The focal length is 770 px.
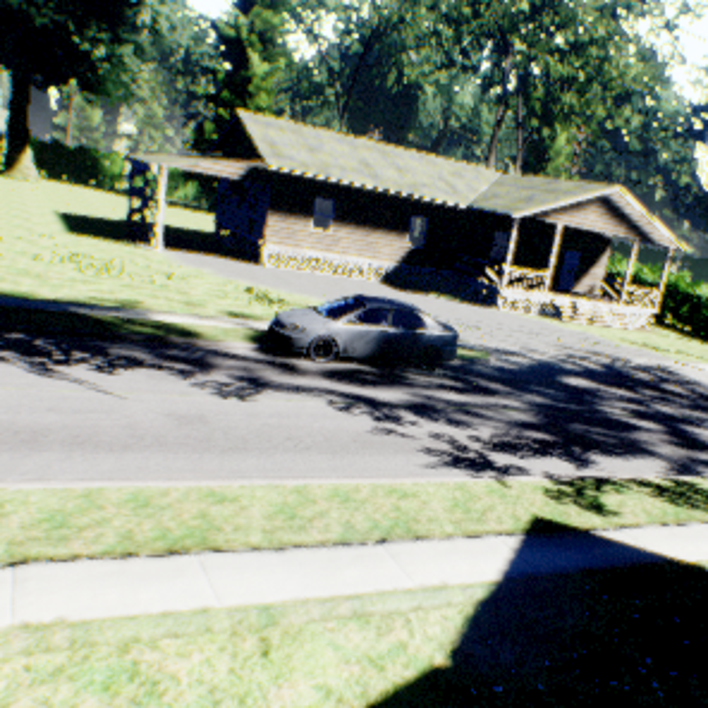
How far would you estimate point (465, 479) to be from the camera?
12.3m

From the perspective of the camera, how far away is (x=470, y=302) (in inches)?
1503

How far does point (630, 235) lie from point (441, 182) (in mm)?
10125

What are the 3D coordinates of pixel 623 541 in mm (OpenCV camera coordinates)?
(3977, 2766, 10627)

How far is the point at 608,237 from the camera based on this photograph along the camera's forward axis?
145 feet

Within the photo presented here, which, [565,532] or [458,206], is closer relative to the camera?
[565,532]

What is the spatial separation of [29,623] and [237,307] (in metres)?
18.9

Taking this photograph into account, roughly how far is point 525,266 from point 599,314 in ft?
20.3

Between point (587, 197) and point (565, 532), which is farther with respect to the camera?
point (587, 197)

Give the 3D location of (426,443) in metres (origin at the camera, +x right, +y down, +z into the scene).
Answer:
(1.41, 1.72, 14.31)

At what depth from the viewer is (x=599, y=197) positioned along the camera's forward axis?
37349mm

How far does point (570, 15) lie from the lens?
5799 centimetres

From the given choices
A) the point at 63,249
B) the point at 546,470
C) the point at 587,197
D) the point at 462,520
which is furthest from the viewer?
the point at 587,197

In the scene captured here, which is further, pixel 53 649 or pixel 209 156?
pixel 209 156

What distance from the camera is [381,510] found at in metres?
10.6

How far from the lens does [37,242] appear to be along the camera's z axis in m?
32.3

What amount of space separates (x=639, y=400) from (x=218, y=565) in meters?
16.1

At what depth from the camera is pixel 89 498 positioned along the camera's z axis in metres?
9.78

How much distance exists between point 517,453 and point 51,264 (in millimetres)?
19106

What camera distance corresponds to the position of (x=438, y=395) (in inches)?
714

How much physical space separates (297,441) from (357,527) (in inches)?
144

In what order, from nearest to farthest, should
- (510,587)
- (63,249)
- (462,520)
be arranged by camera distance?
(510,587) → (462,520) → (63,249)

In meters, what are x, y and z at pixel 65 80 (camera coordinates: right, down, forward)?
(-20.41, -19.48, 62.81)
